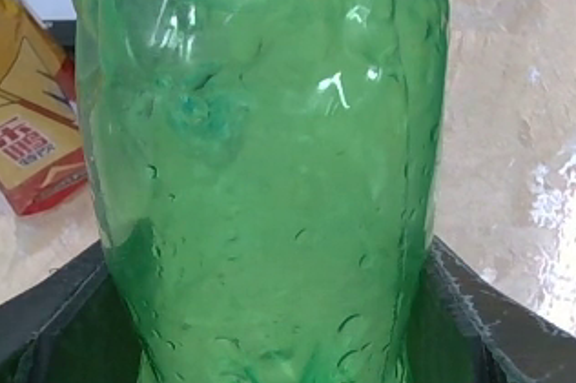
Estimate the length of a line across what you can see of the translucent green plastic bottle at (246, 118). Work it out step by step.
Real size ≈ 5.1 cm
Endpoints: (82, 118), (440, 118)
Size in pixels = 440 - 82 = 358 px
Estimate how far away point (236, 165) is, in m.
0.09
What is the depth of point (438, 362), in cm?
10.3
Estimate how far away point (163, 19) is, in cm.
8.5
